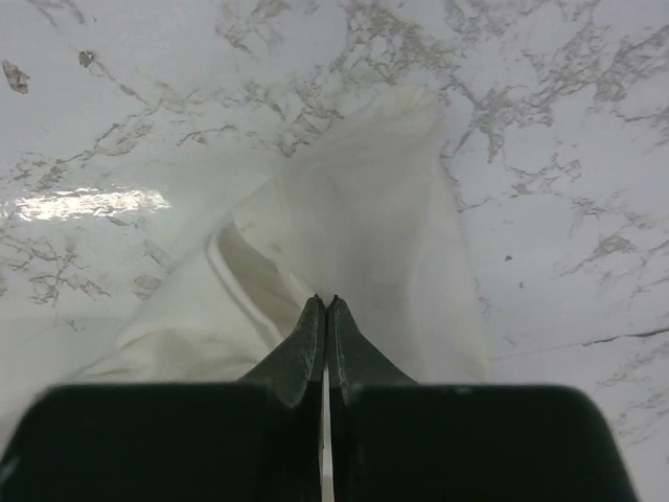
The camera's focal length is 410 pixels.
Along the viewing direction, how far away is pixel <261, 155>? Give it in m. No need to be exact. 0.18 m.
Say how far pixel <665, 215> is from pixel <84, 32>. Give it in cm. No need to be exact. 31 cm.
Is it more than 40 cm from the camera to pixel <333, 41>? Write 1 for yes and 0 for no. 0
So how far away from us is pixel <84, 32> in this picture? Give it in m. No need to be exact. 0.14 m.
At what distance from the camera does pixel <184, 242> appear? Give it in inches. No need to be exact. 7 in.
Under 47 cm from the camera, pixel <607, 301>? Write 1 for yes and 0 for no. 1
